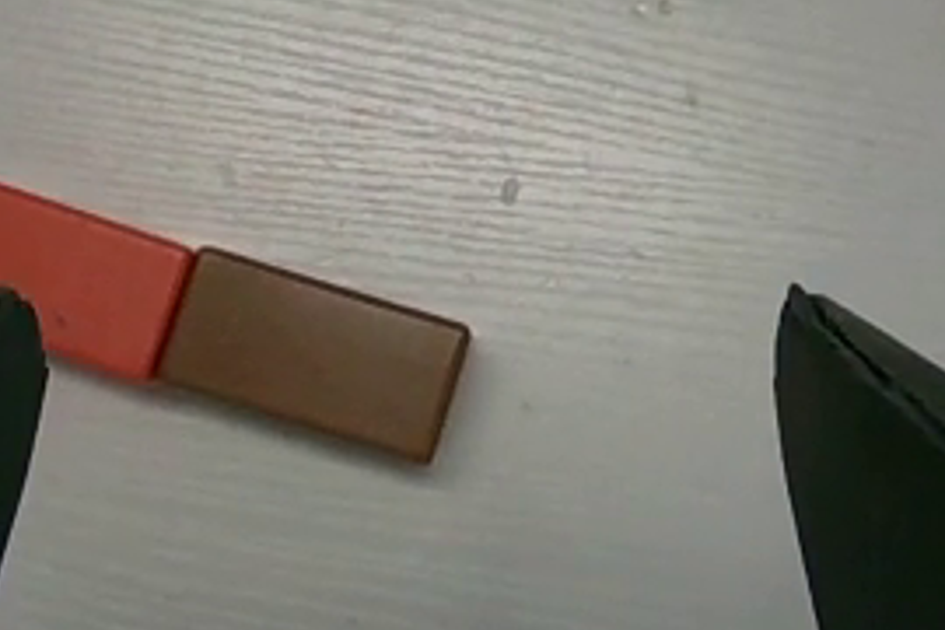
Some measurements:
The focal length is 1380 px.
**In the picture, if the orange-red block near <99, 278> slid a little to the right, would the sideways gap between the orange-red block near <99, 278> and the brown block near <334, 362> widen?
A. yes
B. no**
B. no

**If the orange-red block near <99, 278> were packed so it is in the same image column as the brown block near <334, 362>, would that mean pushing it right?
A. no
B. yes**
B. yes

